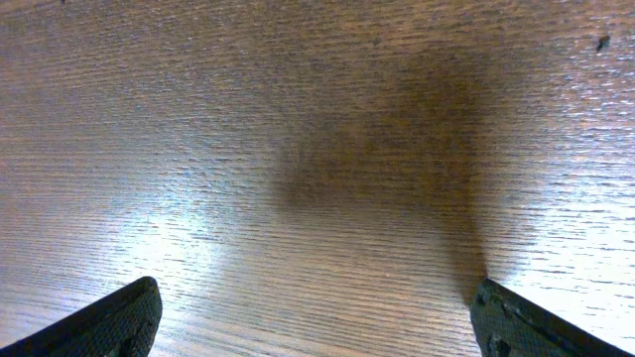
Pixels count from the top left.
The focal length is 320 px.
Is the point at column 69, row 287 at less than 35cm from the camera?
A: No B: Yes
B
Which one is closer to the lens, the point at column 482, row 133 or the point at column 177, row 304, in this image?
A: the point at column 177, row 304 B: the point at column 482, row 133
B
What's the camera depth reading for the point at column 600, row 132?
A: 42cm B: 24cm C: 13cm D: 8cm
D
